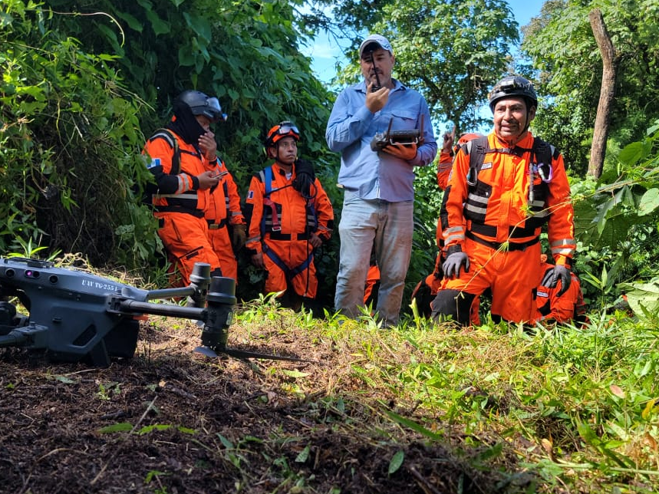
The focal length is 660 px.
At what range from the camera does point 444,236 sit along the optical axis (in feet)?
16.9

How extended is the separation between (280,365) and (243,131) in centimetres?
516

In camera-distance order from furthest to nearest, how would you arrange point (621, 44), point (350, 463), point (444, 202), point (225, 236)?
point (621, 44), point (225, 236), point (444, 202), point (350, 463)

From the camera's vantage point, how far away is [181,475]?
1741mm

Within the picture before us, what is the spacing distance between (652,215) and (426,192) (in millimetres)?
5709

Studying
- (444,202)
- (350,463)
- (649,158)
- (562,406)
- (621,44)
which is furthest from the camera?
(621,44)

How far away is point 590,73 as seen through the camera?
885 inches

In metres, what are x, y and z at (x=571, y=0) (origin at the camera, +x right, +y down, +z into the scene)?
(8.70, -8.91, 24.25)

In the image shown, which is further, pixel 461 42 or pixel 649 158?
pixel 461 42

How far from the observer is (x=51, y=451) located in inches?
71.3

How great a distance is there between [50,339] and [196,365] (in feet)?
1.95

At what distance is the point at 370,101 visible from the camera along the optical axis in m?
5.48

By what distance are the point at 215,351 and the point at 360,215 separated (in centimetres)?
312

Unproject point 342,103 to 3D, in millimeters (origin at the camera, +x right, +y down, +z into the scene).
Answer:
(113, -1282, 5898)

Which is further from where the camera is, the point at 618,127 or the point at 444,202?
the point at 618,127

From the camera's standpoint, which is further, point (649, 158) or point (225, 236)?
point (225, 236)

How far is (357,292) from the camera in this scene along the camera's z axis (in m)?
5.64

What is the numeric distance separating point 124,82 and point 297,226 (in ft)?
7.58

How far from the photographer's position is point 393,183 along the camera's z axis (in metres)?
5.69

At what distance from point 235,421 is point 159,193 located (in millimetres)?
4246

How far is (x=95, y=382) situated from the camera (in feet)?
7.92

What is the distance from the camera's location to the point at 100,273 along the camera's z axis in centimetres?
428

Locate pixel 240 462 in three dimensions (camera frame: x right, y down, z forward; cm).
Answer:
(-25, 61, 185)
